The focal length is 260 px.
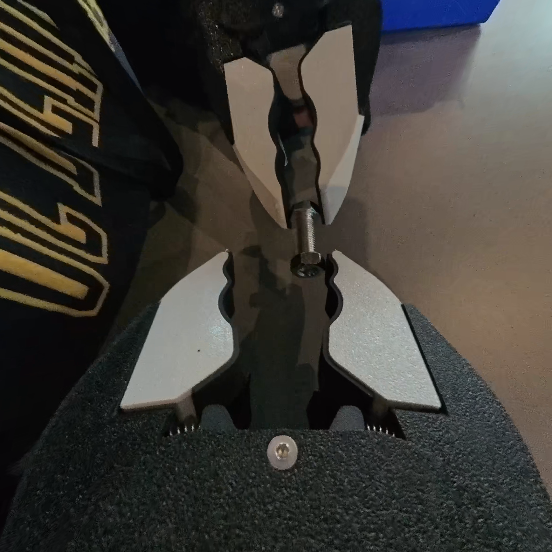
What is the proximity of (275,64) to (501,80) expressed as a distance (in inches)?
9.60

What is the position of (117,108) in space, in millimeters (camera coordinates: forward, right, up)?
(148, -89, 95)

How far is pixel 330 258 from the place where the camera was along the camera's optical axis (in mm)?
117

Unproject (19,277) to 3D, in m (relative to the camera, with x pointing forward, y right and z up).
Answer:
(0.083, -0.080, -0.001)

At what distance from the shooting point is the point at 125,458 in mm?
51

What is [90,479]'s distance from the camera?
49mm

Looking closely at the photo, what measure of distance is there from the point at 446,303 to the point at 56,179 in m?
0.209

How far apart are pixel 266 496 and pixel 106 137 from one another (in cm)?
16.9

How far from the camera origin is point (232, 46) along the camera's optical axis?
0.449 feet

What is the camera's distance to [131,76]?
0.160 meters

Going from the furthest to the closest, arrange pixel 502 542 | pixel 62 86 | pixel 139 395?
pixel 62 86
pixel 139 395
pixel 502 542

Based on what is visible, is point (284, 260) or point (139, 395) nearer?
point (139, 395)

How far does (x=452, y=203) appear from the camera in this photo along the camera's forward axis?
0.187 metres

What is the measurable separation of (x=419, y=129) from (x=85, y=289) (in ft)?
0.878

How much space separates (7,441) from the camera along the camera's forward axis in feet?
0.304

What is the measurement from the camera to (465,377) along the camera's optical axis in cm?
6.4

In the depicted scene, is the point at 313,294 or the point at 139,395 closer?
the point at 139,395

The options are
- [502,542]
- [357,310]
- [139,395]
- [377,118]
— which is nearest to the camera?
[502,542]

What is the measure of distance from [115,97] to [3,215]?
10.6 centimetres

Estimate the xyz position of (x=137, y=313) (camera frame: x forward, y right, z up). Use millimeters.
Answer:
(165, -87, -24)

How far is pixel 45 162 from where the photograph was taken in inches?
4.03

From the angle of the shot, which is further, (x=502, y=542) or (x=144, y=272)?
(x=144, y=272)

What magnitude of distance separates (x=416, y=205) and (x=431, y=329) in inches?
5.56
